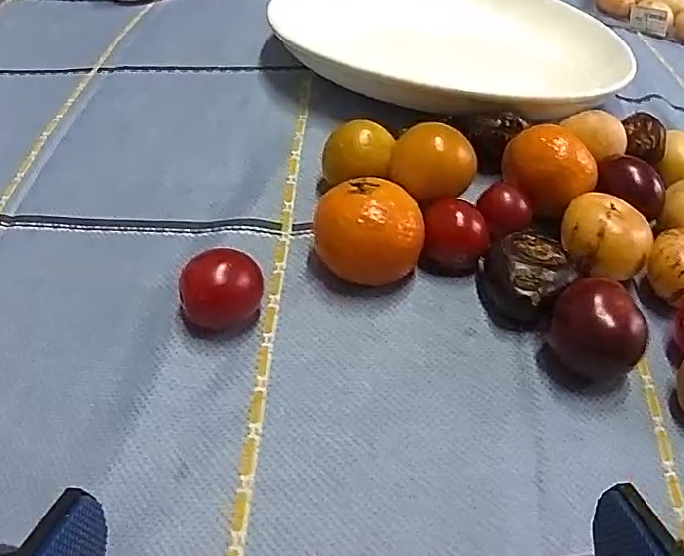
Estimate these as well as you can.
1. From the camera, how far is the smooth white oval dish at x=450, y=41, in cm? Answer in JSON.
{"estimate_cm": 43.5}
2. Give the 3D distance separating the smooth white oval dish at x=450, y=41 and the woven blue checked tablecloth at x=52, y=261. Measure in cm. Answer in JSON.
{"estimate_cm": 32.6}
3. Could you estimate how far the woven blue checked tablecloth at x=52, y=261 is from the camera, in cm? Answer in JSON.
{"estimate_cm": 26.3}
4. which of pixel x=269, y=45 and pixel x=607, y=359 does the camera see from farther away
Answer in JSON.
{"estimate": "pixel x=269, y=45"}
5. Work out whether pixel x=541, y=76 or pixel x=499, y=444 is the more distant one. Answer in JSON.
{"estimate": "pixel x=541, y=76"}
